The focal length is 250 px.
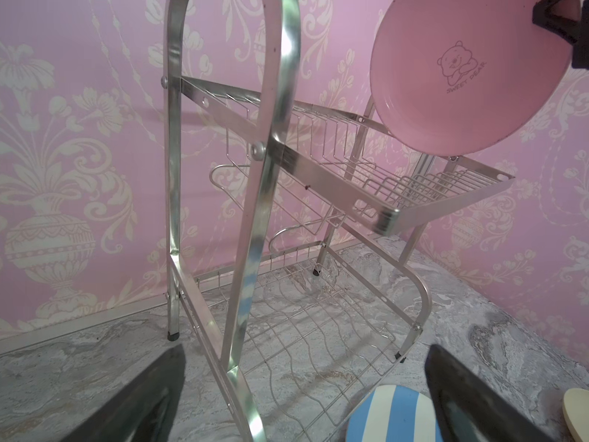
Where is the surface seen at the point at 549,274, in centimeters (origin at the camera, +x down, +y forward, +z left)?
(12.7, 60.6, -65.4)

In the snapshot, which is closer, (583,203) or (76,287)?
(76,287)

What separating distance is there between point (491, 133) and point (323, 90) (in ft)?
0.917

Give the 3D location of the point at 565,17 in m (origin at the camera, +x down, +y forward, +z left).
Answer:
(-0.172, 0.210, -0.247)

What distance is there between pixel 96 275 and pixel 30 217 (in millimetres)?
111

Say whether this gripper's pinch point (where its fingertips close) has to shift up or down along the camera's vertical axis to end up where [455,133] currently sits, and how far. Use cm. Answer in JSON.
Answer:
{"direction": "up", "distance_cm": 15.1}

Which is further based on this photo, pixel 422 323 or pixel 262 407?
pixel 422 323

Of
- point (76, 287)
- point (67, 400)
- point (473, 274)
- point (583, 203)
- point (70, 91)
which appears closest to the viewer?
point (70, 91)

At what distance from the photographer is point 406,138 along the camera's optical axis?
0.326m

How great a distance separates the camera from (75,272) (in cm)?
36.1

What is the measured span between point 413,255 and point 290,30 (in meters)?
0.787

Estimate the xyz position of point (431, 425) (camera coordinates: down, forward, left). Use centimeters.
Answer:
(27.9, 35.7, -20.1)

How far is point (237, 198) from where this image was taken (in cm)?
45.5

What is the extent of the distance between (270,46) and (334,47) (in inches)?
14.79

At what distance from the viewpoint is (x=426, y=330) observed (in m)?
0.517

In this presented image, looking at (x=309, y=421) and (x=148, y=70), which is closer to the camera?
(x=148, y=70)

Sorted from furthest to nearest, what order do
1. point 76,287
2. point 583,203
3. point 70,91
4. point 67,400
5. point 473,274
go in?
point 473,274, point 583,203, point 76,287, point 67,400, point 70,91

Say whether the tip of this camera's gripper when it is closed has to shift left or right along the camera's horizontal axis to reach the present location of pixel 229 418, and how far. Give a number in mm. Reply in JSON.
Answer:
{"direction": "left", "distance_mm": 83}

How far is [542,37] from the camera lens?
0.746 feet

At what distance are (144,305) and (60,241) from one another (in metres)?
0.147

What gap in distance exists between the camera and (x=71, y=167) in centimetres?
30.2

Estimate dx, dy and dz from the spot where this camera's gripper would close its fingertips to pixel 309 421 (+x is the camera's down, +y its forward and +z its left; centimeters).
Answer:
(19.8, 23.6, -1.7)

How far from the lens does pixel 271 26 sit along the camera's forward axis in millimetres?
111

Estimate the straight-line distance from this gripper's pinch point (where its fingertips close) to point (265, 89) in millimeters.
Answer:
113

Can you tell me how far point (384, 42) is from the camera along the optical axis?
0.307 metres

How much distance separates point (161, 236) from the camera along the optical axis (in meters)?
0.408

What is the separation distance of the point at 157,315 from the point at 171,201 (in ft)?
0.699
